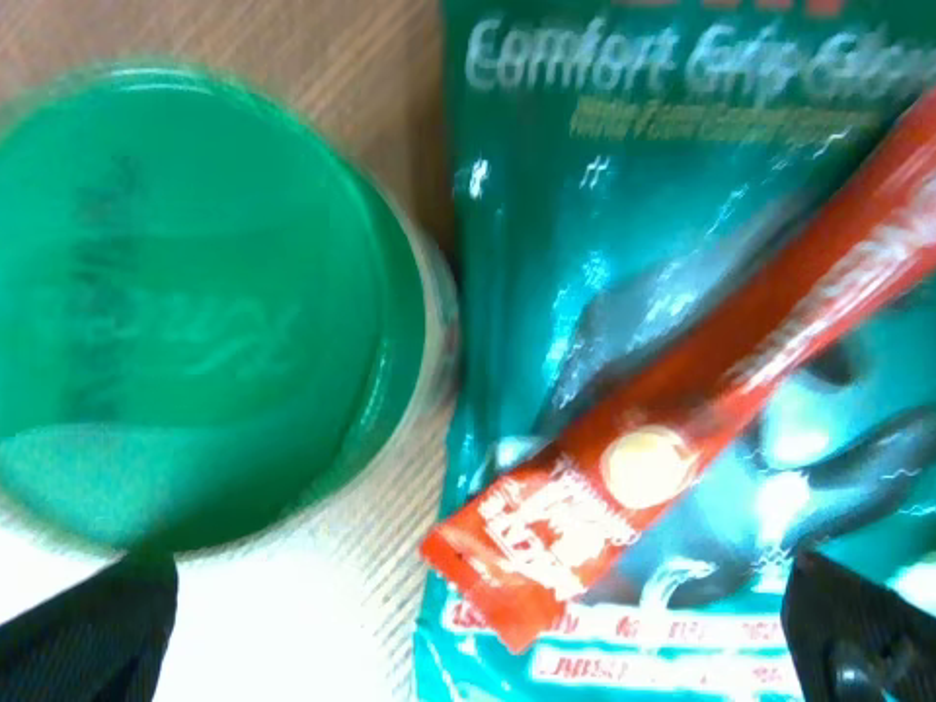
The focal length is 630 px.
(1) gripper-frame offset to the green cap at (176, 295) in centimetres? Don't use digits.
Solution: left three centimetres; up five centimetres; back zero centimetres
